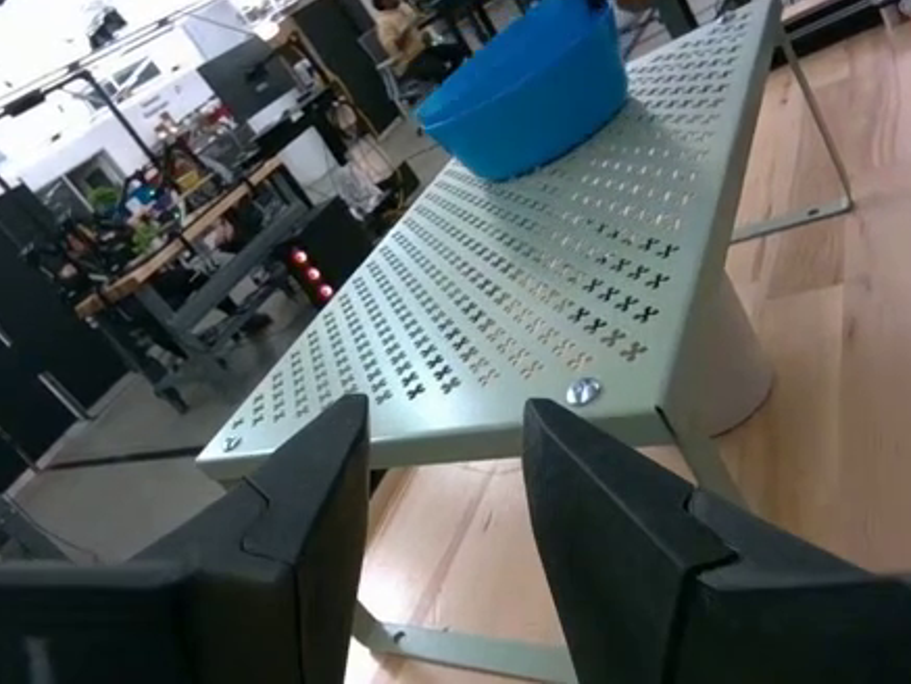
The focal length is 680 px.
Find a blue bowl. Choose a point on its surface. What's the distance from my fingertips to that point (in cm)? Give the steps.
Where the fingertips would meet: pixel (458, 432), depth ≈ 11.0 cm
Blue bowl: pixel (532, 96), depth ≈ 33.0 cm
Forward = object depth - fingertip depth = 33.0 - 11.0 = 22.0 cm
Right of the fingertips ≈ 5.7 cm
Down from the fingertips ≈ -12.6 cm
Straight-line distance = √(forward² + right² + down²) = √(22.0² + 5.7² + (-12.6)²) = 26.0 cm
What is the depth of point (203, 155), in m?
3.928
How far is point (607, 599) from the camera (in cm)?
7.6
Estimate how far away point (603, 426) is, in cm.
16.8
